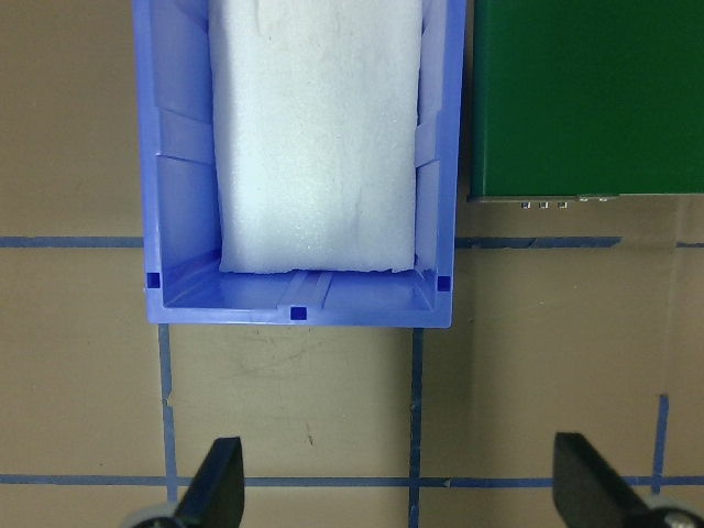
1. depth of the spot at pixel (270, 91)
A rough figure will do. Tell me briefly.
0.41 m.
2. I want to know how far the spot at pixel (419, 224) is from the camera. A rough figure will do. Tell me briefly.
It's 0.42 m away.
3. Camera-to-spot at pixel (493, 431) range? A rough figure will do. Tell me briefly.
0.50 m or so.
